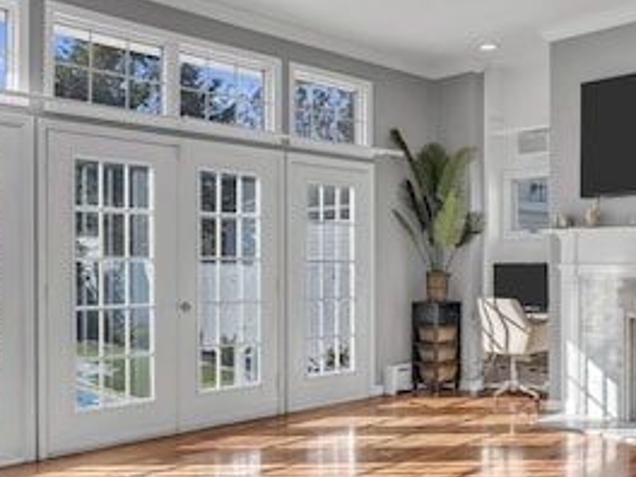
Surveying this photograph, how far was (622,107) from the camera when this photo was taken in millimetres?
5152

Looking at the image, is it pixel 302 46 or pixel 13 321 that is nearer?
pixel 13 321

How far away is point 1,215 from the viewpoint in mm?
4116

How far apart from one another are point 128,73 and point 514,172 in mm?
3377

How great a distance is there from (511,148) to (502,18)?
1385mm

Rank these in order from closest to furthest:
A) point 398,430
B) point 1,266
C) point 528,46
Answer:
point 1,266 < point 398,430 < point 528,46

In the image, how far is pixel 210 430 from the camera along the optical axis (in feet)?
16.2

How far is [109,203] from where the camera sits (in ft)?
15.1

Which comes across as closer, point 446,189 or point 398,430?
point 398,430

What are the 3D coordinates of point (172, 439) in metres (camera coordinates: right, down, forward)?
(-0.94, 1.30, 4.69)

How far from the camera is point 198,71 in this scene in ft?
17.1

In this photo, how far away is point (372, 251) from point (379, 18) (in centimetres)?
188

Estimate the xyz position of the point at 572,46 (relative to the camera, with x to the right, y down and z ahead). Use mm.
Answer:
(1905, -1423, 5533)

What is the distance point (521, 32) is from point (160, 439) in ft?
13.1

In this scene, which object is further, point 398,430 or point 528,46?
point 528,46

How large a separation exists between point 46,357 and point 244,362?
1.49 metres

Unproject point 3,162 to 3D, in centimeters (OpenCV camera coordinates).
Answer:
(-174, -41, 413)

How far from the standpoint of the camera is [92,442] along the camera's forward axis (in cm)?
445

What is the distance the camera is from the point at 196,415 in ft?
16.3

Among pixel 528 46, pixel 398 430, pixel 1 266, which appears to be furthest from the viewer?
pixel 528 46

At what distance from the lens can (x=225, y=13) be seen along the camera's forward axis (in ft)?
17.0

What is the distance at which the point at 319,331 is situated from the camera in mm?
5846

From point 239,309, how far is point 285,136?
1.34 metres
